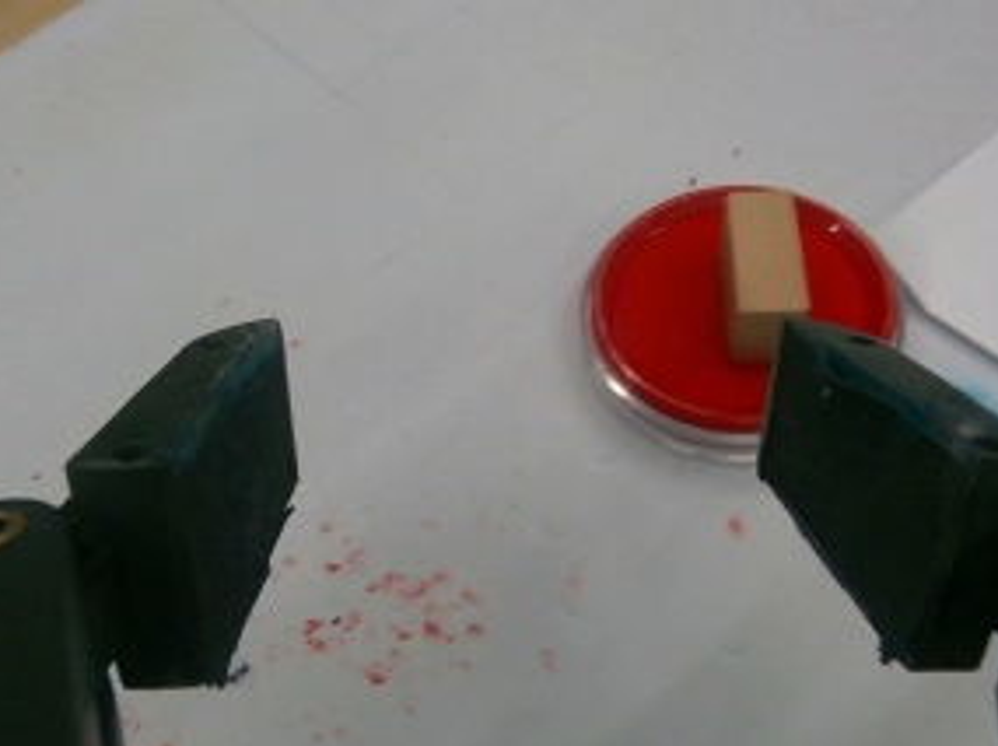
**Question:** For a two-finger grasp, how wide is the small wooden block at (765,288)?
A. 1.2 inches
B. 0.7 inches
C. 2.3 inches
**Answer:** B

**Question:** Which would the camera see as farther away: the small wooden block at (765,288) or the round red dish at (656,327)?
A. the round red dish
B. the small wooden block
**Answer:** A

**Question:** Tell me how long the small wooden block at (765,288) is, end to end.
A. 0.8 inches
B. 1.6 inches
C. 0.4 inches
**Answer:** B

